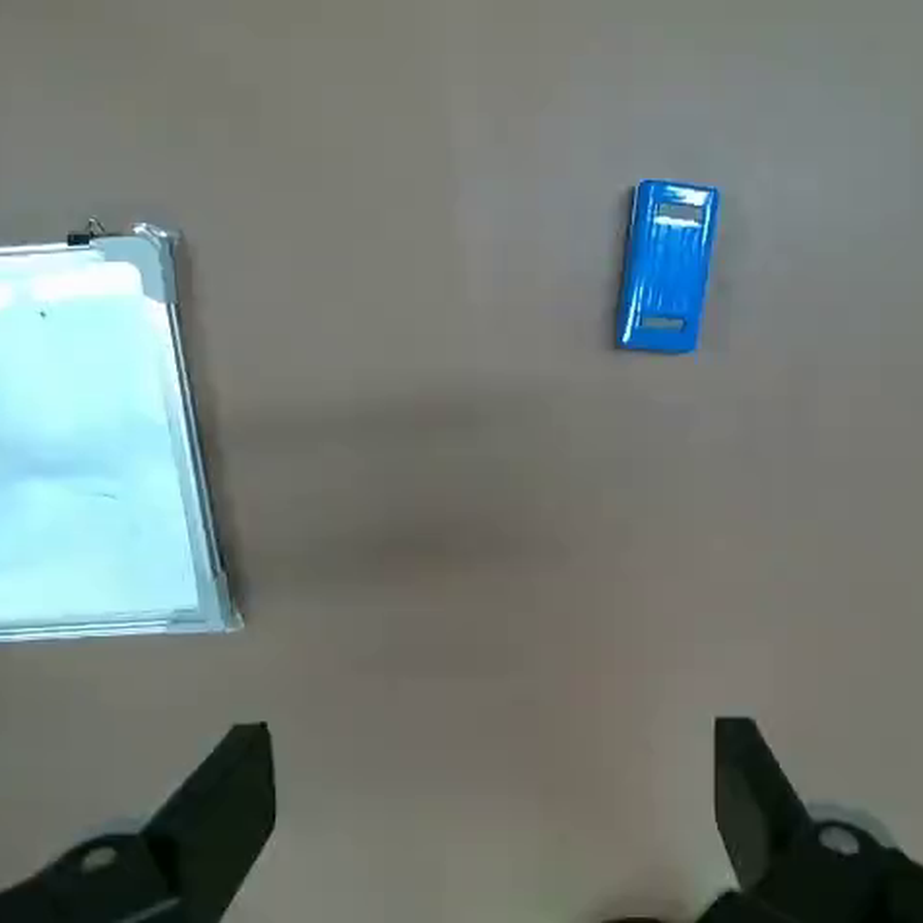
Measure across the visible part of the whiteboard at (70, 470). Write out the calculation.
True size ≈ 29.1 cm
Edge pixels: (61, 245), (78, 632)
Size in the image = √((78 - 61)² + (632 - 245)²) = 387 px
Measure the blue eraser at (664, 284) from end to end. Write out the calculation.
True size ≈ 10.8 cm
Edge pixels: (655, 350), (679, 183)
Size in the image = √((679 - 655)² + (350 - 183)²) = 169 px
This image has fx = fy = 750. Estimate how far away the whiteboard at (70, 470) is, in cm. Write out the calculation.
Depth = focal length · true size / size in the image = 750 · 29.1 / 387 = 56.4 cm
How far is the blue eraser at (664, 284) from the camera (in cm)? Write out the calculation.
Depth = focal length · true size / size in the image = 750 · 10.8 / 169 = 47.9 cm
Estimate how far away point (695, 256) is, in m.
0.49
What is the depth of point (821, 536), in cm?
56.7
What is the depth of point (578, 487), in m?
0.56
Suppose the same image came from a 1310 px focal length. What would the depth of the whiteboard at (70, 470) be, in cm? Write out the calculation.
Depth = focal length · true size / size in the image = 1310 · 29.1 / 387 = 98.5 cm
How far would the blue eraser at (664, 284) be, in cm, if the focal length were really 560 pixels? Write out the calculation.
Depth = focal length · true size / size in the image = 560 · 10.8 / 169 = 35.8 cm
